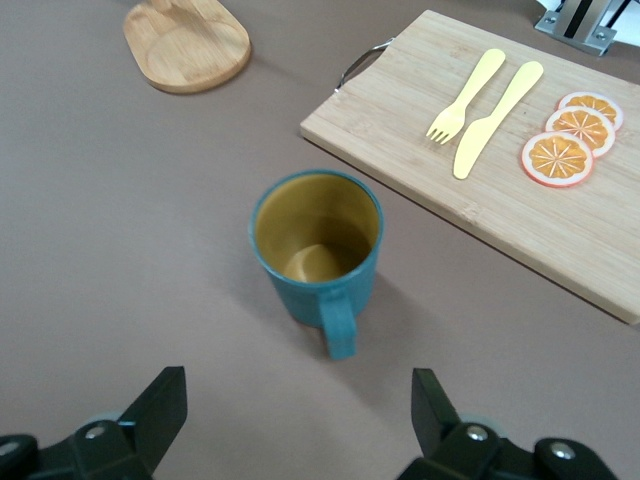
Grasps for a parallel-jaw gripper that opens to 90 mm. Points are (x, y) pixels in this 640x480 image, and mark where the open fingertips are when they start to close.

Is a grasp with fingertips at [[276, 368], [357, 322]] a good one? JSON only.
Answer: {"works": false, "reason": "off_balance"}

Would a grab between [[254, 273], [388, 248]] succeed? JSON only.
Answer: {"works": true}

